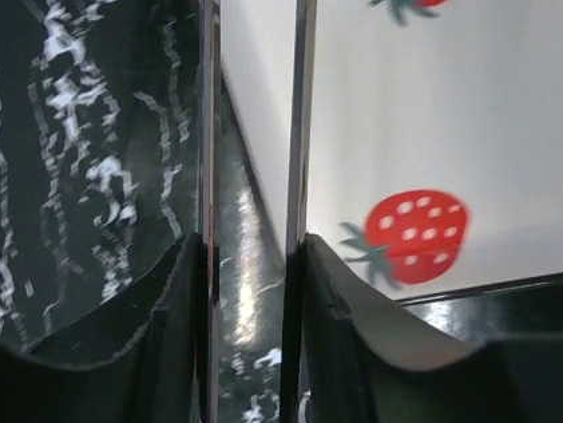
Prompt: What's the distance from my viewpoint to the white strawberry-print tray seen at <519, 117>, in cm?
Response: 23.8 centimetres.

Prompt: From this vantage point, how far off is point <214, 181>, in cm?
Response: 29.8 centimetres.

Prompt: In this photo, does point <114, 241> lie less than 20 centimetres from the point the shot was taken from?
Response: No.

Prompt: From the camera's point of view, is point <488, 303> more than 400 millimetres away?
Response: No.

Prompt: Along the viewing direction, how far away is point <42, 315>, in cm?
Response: 36.9 centimetres.

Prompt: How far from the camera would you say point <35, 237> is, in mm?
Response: 353 millimetres.

